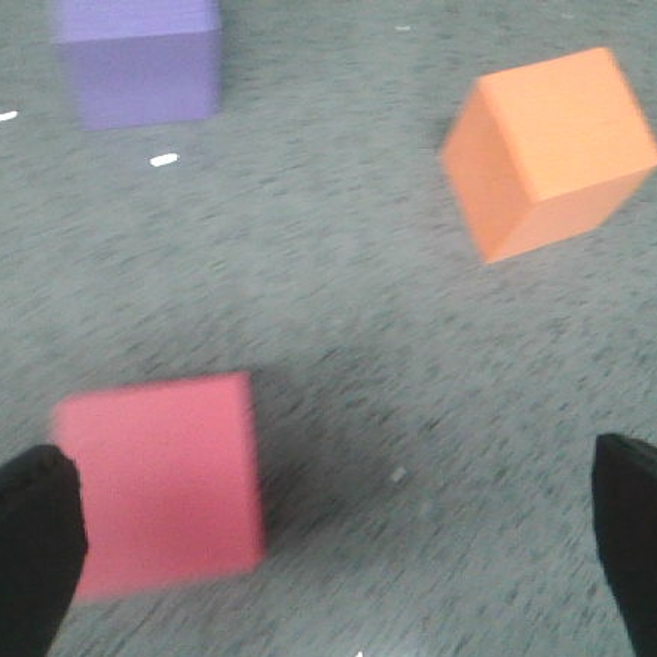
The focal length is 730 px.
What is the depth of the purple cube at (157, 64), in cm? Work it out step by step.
Real span ~ 6.1 cm
Edge pixels: (66, 64), (219, 64)
Span in pixels = 219 - 66 = 153 px
Distance from the camera = focal length * real span / span in pixels = 730 * 6.1 / 153 = 29.1 cm
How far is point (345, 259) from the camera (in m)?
0.33
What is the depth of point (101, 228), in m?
0.32
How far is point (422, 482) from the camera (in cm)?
30.4
